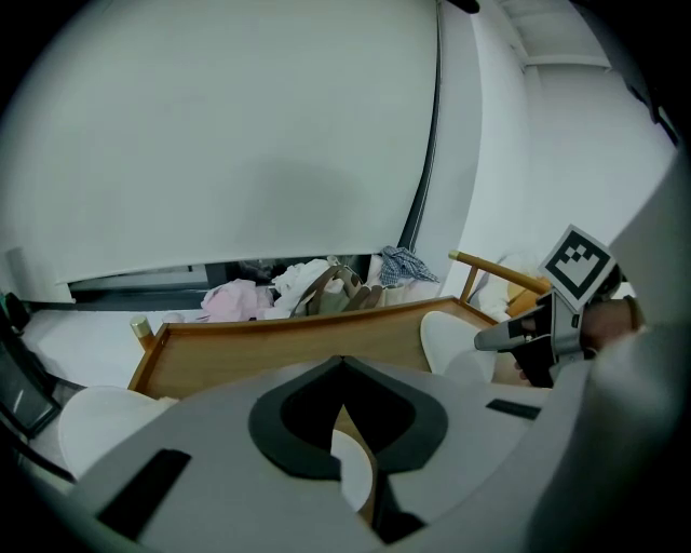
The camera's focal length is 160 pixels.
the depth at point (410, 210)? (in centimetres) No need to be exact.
It's roughly 77 centimetres from the lens.

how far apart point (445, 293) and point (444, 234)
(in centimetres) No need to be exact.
I'd say 28 centimetres.

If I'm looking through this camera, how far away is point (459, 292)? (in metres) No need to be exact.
Depth: 0.79 metres.

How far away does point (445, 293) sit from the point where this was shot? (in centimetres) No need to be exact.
70 centimetres or so.

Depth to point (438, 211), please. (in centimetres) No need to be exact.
That's 65 centimetres.

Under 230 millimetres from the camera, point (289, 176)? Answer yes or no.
No.

